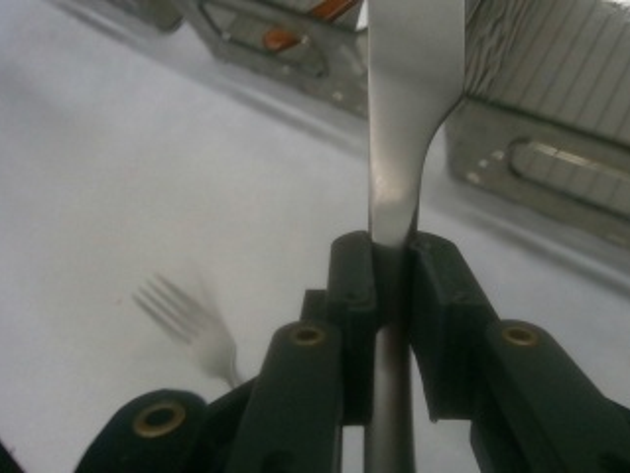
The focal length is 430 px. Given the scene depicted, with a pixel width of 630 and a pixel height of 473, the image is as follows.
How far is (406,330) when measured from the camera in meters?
0.085

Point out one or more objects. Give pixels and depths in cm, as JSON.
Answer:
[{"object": "knife", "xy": [414, 109], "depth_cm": 8.2}]

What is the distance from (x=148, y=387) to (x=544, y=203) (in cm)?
22.5

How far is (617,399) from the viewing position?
172 millimetres

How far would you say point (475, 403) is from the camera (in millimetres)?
68

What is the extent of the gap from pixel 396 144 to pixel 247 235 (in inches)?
7.01

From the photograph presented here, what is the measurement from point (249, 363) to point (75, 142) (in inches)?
8.16

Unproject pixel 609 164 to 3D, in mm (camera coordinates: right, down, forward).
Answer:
(104, -25, 142)

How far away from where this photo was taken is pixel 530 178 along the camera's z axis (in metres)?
0.182

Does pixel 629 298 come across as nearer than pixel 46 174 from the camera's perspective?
Yes

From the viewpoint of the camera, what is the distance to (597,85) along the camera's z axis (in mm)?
215

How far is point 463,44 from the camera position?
0.262 feet

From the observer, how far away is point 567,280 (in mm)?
192

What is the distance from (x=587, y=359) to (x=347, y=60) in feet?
0.571

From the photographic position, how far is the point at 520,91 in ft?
0.738

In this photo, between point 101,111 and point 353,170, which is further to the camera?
point 101,111

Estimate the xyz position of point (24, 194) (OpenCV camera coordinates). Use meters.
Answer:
(-0.201, -0.029, 0.314)

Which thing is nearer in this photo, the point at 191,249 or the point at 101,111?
the point at 191,249
